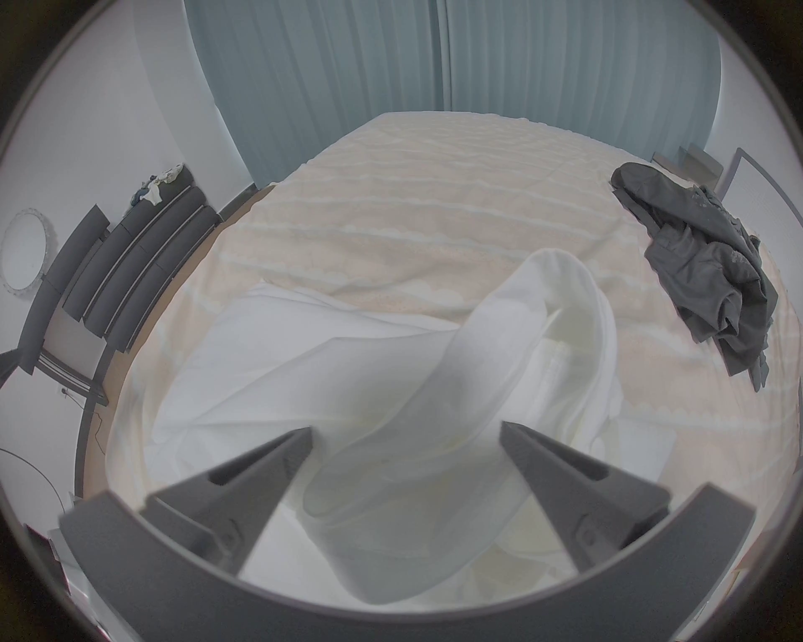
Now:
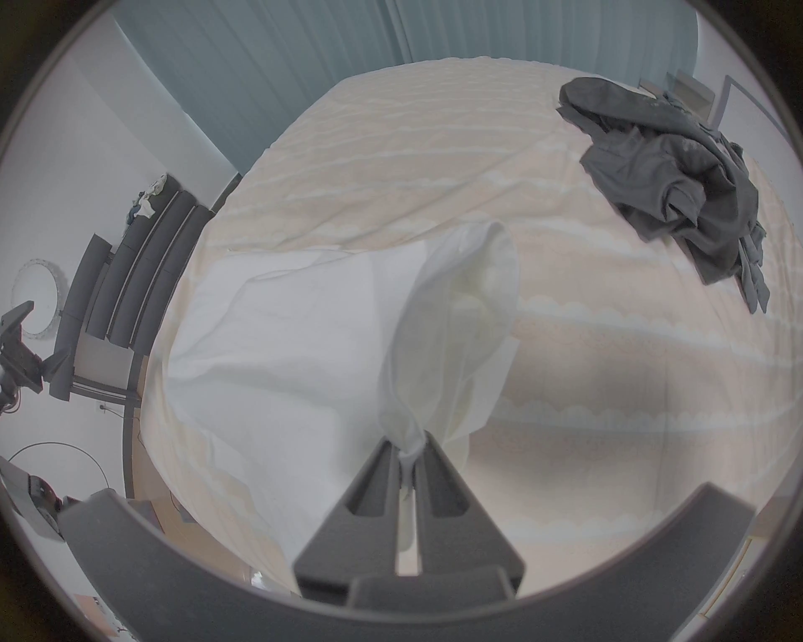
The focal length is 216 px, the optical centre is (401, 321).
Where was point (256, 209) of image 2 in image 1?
[296, 231]
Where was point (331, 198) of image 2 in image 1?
[412, 245]
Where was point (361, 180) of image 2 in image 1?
[449, 233]
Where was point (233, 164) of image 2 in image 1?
[250, 172]
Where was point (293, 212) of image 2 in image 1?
[357, 250]
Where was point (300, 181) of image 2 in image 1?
[360, 212]
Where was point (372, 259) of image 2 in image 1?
[532, 364]
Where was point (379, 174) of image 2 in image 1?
[470, 231]
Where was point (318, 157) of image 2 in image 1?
[380, 189]
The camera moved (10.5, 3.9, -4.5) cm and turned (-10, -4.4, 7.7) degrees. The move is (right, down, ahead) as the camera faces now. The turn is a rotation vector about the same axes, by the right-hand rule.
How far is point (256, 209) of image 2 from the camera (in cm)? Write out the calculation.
In image 1: (296, 231)
Lens distortion: too large to triangulate
Depth ≈ 30.3 cm
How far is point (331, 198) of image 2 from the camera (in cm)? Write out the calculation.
In image 1: (412, 245)
Lens distortion: too large to triangulate
Depth ≈ 24.7 cm
